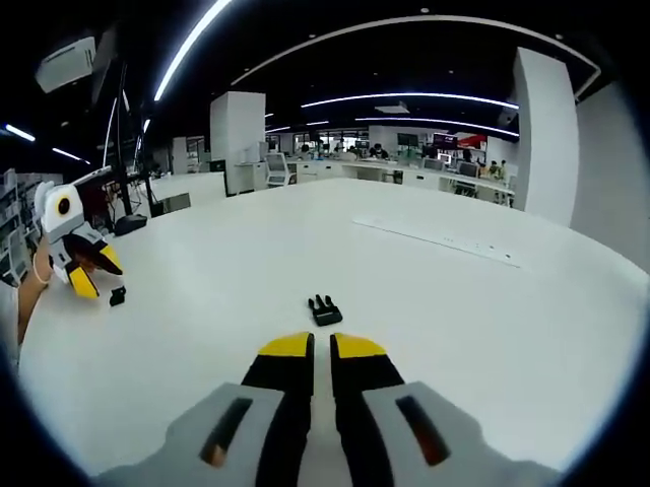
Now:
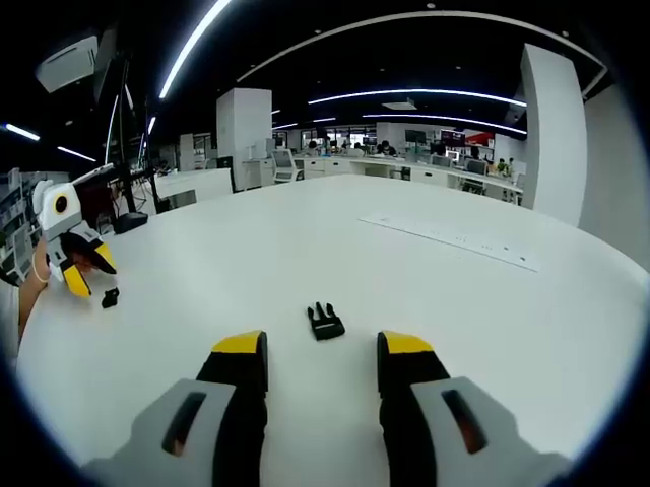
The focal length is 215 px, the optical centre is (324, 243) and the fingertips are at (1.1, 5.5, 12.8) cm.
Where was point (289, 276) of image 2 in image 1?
[290, 273]
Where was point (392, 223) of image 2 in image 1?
[384, 225]
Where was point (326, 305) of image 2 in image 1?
[325, 297]
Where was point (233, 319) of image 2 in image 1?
[236, 315]
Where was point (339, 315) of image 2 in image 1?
[336, 305]
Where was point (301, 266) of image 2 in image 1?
[300, 264]
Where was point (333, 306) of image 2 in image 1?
[331, 298]
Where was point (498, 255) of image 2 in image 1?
[485, 254]
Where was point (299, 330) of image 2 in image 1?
[301, 318]
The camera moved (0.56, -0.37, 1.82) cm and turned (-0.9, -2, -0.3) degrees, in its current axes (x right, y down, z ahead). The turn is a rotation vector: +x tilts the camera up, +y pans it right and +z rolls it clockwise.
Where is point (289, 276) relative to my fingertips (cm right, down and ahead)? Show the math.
Same point in image 1: (290, 273)
Lens distortion: small
Corrected for the turn = (290, 273) rotated by (0.9, 2, 0.3) degrees = (298, 269)
Shift in x = 298 - 289 = 9 px, too small to triangulate
Depth by eye: about 19.4 cm
Right of the camera = (x - centre x) * depth / focal length = (289 - 324) * 19.4 / 215 = -3.2 cm
Down from the camera = (y - centre y) * depth / focal length = (276 - 243) * 19.4 / 215 = 3.0 cm
From the fingertips = (right, down, depth) - fingertips = (-3.2, 3.0, 19.4) - (1.1, 5.5, 12.8) = (-4.3, -2.5, 6.6) cm
Is that point where the fingertips would close? no
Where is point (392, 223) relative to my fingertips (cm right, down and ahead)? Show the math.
Same point in image 1: (384, 225)
Lens distortion: small
Corrected for the turn = (384, 225) rotated by (0.9, 2, 0.3) degrees = (392, 222)
Shift in y = 222 - 223 = -1 px, too small to triangulate
Depth by eye: about 32.3 cm
Right of the camera: about 10.6 cm
Down from the camera: about -3.0 cm
From the fingertips = (right, down, depth) - fingertips = (10.6, -3.0, 32.3) - (1.1, 5.5, 12.8) = (9.5, -8.5, 19.5) cm
Is that point where the fingertips would close? no
